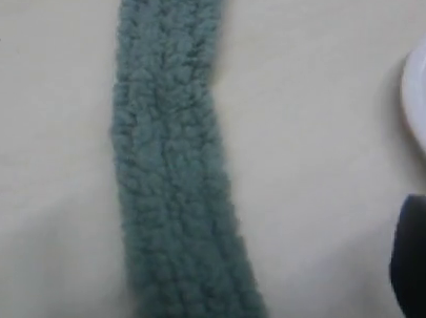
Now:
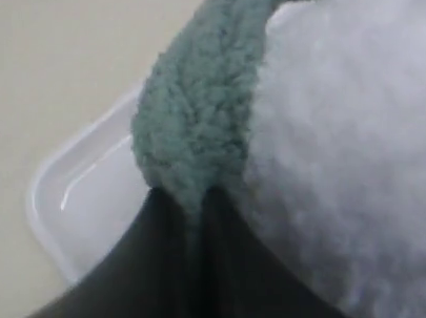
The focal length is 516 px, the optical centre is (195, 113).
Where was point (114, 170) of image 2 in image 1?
out of view
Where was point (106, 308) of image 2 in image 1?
on the gripper
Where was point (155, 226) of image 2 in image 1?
on the gripper
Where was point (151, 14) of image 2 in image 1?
out of view
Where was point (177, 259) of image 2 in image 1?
on the gripper
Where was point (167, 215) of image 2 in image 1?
on the gripper
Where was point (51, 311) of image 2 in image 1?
on the gripper
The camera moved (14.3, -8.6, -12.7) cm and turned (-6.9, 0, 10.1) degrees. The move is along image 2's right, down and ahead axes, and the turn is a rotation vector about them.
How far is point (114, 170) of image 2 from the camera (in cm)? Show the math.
Match in image 1: out of view, so can't triangulate
Depth ≈ 28.9 cm
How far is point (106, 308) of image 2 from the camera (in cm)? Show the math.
Match in image 1: it moves with the camera, so can't triangulate
Depth ≈ 6.7 cm
